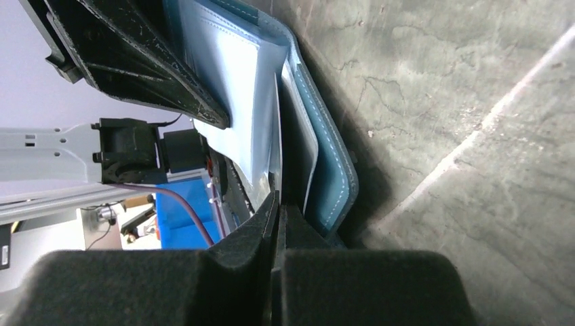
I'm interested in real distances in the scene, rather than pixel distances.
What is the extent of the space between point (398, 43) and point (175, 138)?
1.298 ft

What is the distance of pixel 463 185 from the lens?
0.213 feet

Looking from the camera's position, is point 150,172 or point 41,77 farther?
point 41,77

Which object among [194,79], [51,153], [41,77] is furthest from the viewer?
[41,77]

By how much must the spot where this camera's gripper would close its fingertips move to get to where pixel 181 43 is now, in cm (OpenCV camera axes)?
(-5.9, -8.8, 2.2)

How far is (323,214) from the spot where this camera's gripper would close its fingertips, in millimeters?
42

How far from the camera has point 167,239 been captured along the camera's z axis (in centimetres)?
59.0

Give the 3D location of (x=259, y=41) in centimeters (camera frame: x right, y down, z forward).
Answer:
(-1.4, -5.0, 12.3)

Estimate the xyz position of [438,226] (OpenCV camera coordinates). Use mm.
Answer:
(36, 16, 73)

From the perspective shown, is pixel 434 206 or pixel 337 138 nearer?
pixel 434 206

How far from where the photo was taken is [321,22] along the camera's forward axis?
10.8 cm

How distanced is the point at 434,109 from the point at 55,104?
74.8 centimetres

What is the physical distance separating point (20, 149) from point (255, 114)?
0.337 meters

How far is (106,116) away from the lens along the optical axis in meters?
0.648

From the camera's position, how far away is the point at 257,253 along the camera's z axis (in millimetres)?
72

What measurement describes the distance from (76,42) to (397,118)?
15.9 centimetres

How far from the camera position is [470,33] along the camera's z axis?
57mm

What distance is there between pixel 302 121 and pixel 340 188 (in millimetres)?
37

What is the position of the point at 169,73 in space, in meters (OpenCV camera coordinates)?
(-0.064, -0.046, 0.152)

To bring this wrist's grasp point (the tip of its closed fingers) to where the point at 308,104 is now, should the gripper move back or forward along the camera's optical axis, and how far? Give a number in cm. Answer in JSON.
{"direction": "back", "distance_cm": 3.6}

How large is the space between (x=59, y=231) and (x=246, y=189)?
304.4 cm

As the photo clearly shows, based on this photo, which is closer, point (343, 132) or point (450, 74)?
point (450, 74)

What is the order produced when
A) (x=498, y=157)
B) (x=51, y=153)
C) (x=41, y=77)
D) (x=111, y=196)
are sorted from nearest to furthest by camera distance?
(x=498, y=157), (x=51, y=153), (x=41, y=77), (x=111, y=196)

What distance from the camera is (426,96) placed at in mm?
70

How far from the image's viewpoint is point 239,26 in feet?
0.422

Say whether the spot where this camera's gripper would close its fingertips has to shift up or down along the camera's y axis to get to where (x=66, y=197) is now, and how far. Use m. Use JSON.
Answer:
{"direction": "down", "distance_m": 0.066}

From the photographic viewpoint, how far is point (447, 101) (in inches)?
2.55
